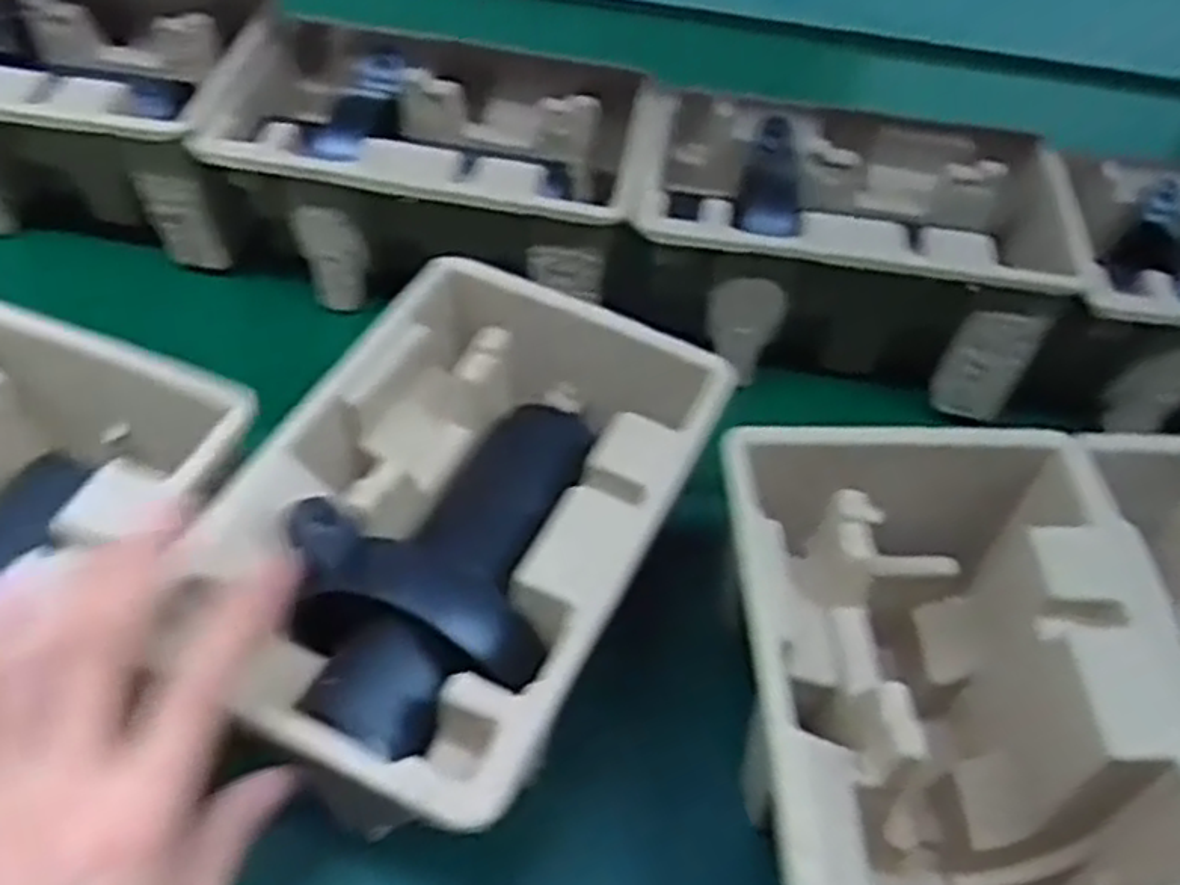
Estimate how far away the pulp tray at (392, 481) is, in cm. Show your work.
Endpoints: (617, 312), (352, 830)
Real size ≈ 22.7 cm
Size in the image = sqrt((617 - 352)^2 + (830 - 312)^2) = 582 px
Focal length ≈ 1050 px
Distance = focal length * real size / size in the image = 1050 * 22.7 / 582 = 41.0 cm
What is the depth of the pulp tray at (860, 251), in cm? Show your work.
Endpoints: (638, 208), (1082, 289)
Real size ≈ 25.0 cm
Size in the image = sqrt((1082 - 638)^2 + (289 - 208)^2) = 451 px
Distance = focal length * real size / size in the image = 1050 * 25.0 / 451 = 58.2 cm
